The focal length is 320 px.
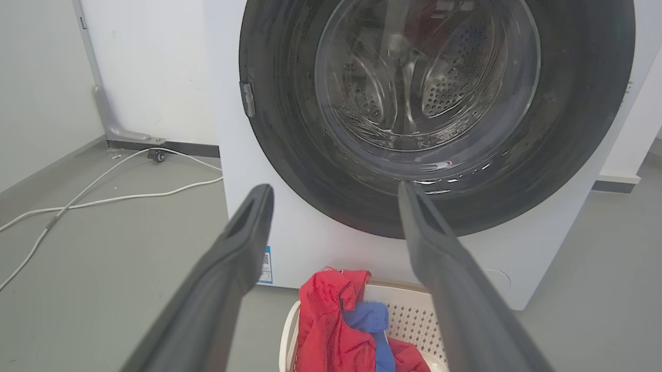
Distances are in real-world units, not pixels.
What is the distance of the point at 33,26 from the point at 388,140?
1048mm

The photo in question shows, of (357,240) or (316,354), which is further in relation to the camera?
(357,240)

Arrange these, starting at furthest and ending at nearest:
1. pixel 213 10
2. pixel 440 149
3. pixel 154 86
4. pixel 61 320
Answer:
1. pixel 154 86
2. pixel 61 320
3. pixel 440 149
4. pixel 213 10

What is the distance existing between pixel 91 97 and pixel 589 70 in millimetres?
1384

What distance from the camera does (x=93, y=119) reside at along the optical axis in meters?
1.128

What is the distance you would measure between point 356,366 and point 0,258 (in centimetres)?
89.3

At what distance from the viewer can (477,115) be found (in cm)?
49.0

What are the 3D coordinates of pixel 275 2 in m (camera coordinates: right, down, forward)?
(-0.067, -0.221, 0.371)

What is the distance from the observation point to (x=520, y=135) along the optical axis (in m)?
0.432

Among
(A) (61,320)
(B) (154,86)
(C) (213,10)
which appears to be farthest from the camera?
(B) (154,86)

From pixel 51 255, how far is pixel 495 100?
1.043 meters

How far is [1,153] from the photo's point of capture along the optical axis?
2.771 ft

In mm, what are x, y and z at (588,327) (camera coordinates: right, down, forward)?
(558, 311, 648)

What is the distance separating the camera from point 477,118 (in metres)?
0.492

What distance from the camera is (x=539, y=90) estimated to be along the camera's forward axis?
39.8 centimetres

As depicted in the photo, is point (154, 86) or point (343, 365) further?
point (154, 86)

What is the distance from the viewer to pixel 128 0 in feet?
3.128

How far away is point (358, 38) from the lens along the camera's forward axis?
43.9cm

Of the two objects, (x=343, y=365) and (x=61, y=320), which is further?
(x=61, y=320)

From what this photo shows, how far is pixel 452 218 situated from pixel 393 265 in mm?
185

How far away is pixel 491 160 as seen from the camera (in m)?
0.460

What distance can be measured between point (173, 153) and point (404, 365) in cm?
111.9

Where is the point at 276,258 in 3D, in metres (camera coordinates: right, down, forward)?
(-0.109, 0.145, 0.647)
